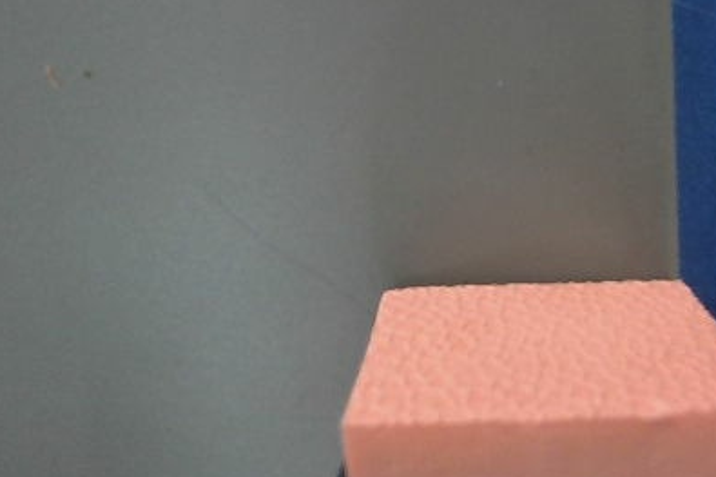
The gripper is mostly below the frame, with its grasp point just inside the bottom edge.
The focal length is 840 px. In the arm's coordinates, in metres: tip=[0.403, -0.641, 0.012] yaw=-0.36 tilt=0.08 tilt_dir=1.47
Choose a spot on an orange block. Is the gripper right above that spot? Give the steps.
Orange block: at (557, 428)
Spot straight below the gripper: (547, 470)
Offset right in the image ~ -0.001 m
Offset up in the image ~ 0.024 m
Image right, in the arm's axes = (cos(yaw), sin(yaw)) = (cos(-0.36), sin(-0.36)) = (0.936, -0.352)
Image up, in the arm's axes = (-sin(yaw), cos(yaw)) = (0.352, 0.936)
Move = offset right * image right + offset up * image up = -0.001 * (0.936, -0.352) + 0.024 * (0.352, 0.936) = (0.008, 0.023) m
Target = tip + move = (0.403, -0.641) + (0.008, 0.023) = (0.411, -0.618) m
Distance to move = sqrt(0.008**2 + 0.023**2) = 0.024 m
Lined up (within 0.02 m)? 0.024 >= 0.02, so no
